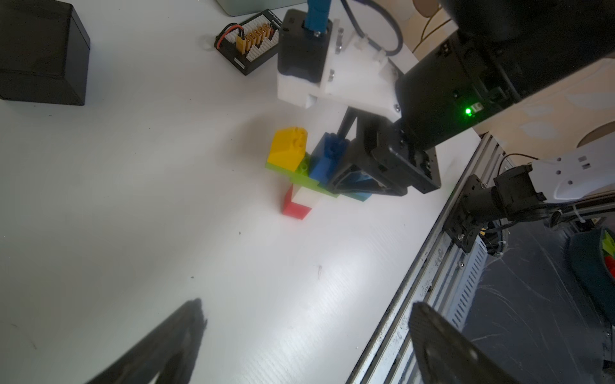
Give me the depth of the spot at x=84, y=42. Measure in centimeters. -> 26.8 cm
I'd like the distance from the camera to the spot at x=503, y=194. Measure in centimeters. -> 38.6 cm
Between the spot at x=180, y=181 and the spot at x=436, y=105, how far is it in centimeters? -> 28.4 cm
Is the distance from the camera to the spot at x=218, y=17 smaller than the distance from the camera to the spot at x=342, y=89? -> no
